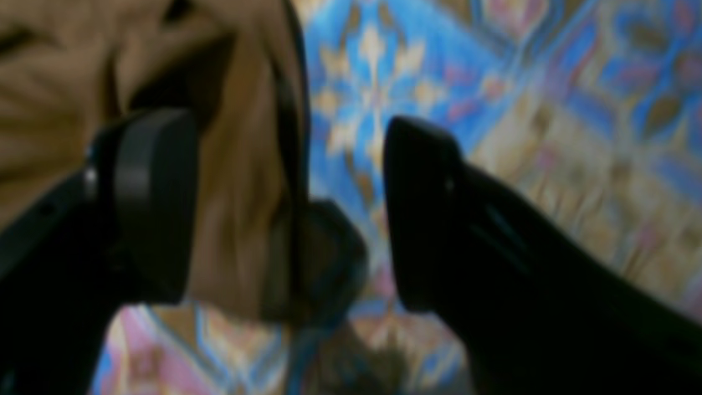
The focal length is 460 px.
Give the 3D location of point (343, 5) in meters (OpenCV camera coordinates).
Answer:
(-0.004, -0.083, 0.196)

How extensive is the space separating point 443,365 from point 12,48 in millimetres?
235

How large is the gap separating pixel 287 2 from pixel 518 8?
3.78 inches

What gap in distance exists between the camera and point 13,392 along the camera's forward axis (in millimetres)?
59

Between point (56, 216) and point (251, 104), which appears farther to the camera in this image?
point (251, 104)

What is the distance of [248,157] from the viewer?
0.598ft

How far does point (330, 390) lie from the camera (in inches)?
7.19

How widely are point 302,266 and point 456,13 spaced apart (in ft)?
0.402

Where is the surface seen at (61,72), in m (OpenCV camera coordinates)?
(-0.129, -0.056, 0.184)

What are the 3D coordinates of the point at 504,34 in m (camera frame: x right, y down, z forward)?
(0.061, -0.067, 0.195)

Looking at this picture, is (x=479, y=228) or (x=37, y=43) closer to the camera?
(x=479, y=228)

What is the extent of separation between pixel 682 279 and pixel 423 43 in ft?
0.424

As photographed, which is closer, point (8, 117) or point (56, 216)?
point (56, 216)

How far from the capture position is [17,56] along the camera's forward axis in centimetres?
19.0

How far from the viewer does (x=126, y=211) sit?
78 mm

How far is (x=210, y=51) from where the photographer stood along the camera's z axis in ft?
0.618

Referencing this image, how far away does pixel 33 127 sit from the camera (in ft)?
0.617

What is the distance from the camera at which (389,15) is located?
0.643 feet

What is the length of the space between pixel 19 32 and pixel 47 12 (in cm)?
1.6

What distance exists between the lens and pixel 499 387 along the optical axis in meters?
0.082

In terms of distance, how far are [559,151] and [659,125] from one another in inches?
1.50
